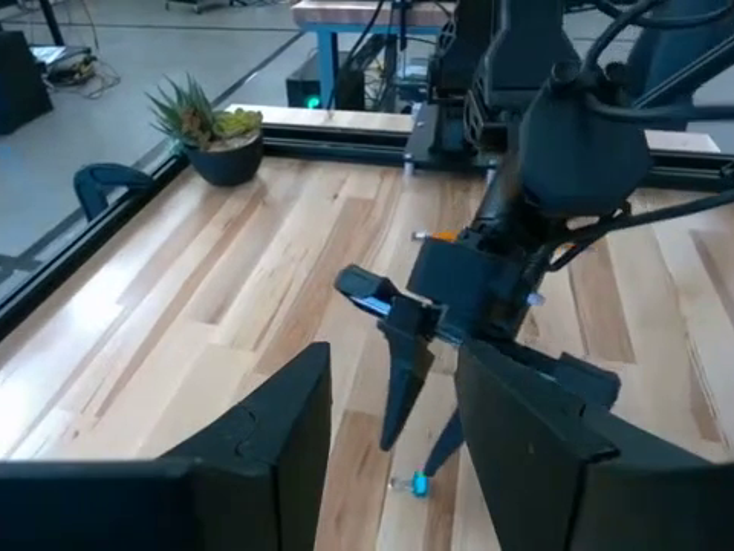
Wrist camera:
Need the farther of the spot at (552,404) and the spot at (116,360) from the camera. Return JSON. -> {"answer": "spot at (116,360)"}
Need the farther of the spot at (263,88) and the spot at (526,45) from the camera. Return JSON. -> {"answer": "spot at (263,88)"}
Need the farther of the spot at (12,392) and the spot at (276,60) from the camera. Return JSON. -> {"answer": "spot at (276,60)"}
Compute the depth of the spot at (710,181) in camera coordinates. Measure in centimeters. A rough figure will do. Return JSON. -> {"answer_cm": 61}
